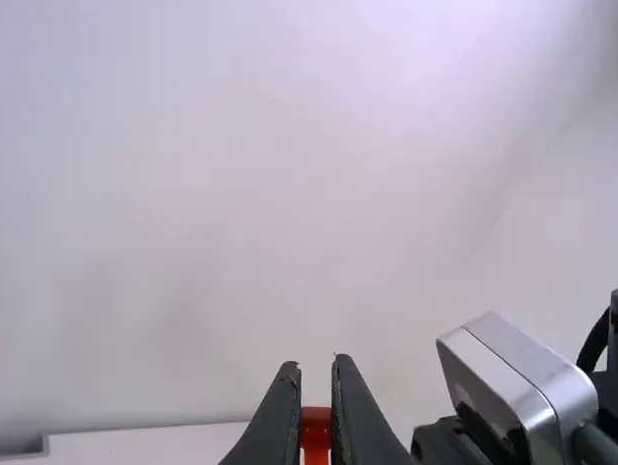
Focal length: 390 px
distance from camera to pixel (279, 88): 51.1cm
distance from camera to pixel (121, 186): 45.3cm
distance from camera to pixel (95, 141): 41.6cm
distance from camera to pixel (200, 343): 63.1cm
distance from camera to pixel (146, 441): 60.2cm
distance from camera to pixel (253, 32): 46.0cm
